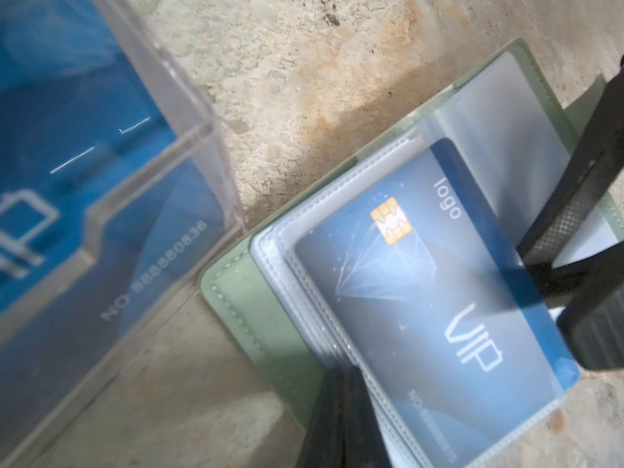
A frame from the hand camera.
Compute the real length of the blue credit card. In cm, please. Reply in plain English.
Maybe 8.4cm.

Could you tell me whether the blue credit card would fit into a gap 8cm wide?
yes

Say the depth of the blue credit card. In cm, please. Reply in plain English.
The depth is 9.2cm.

